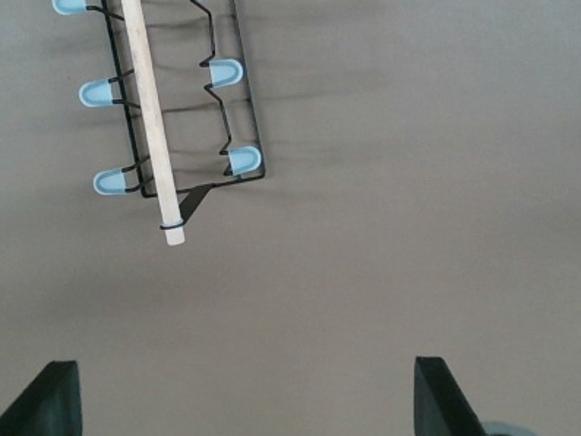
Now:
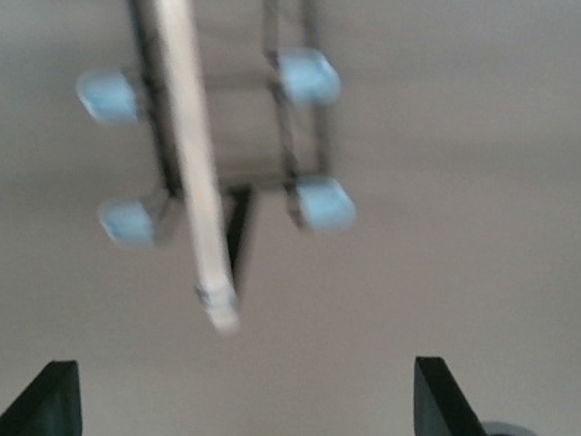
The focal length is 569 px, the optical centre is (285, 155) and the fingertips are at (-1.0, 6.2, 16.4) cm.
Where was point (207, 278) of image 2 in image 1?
[166, 217]
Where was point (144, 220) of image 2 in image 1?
[120, 183]
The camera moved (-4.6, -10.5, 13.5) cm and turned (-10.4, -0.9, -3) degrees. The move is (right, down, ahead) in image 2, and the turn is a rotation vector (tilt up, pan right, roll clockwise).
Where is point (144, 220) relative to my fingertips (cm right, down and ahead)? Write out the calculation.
Same point in image 1: (120, 183)
Lens distortion: small
Without the rotation = (120, 183) rotated by (10.4, 0.9, 3) degrees = (130, 71)
Shift in y = 71 − 220 = -149 px
Pixels from centre = 71 − 155 = -84 px
Depth = (focal length × move down − pixels from centre × move ahead) / shift = (569 × (-10.5) − (-84) × 13.5) / (-149) = (-5974.5 − (-1134)) / (-149) = -4840.5 / (-149) = 32.5 cm
Right of the camera = (x − centre x) × depth / focal length = (144 − 285) × 32.5 / 569 = -8.1 cm
Down from the camera = (y − centre y) × depth / focal length = (220 − 155) × 32.5 / 569 = 3.7 cm
Offset = (right, down, depth) − fingertips = (-8.1, 3.7, 32.5) − (-1.0, 6.2, 16.4) = (-7.1, -2.5, 16.1) cm
Is that point where the fingertips would close? no
